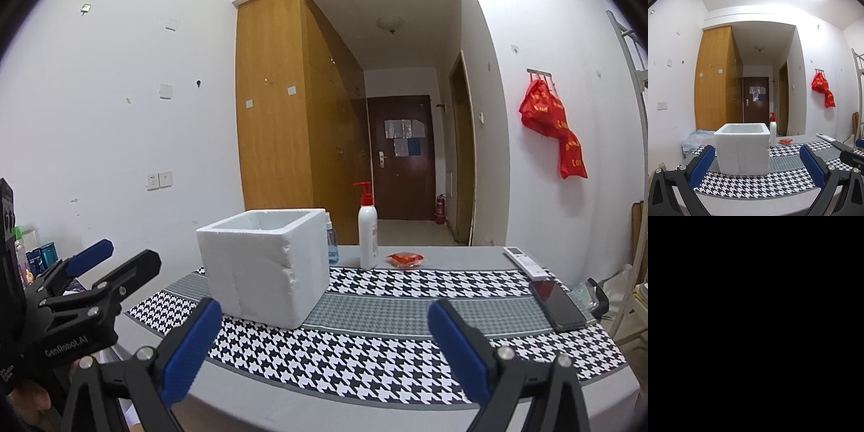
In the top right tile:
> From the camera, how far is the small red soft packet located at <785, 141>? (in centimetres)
Approximately 58.2 centimetres
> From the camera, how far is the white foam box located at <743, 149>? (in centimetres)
Approximately 29.7 centimetres
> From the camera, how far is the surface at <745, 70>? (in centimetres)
Approximately 407.7 centimetres
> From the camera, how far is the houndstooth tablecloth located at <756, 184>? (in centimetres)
Approximately 25.9 centimetres
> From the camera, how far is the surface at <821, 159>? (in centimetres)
Approximately 7.2 centimetres
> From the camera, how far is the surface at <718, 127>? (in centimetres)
Approximately 158.7 centimetres
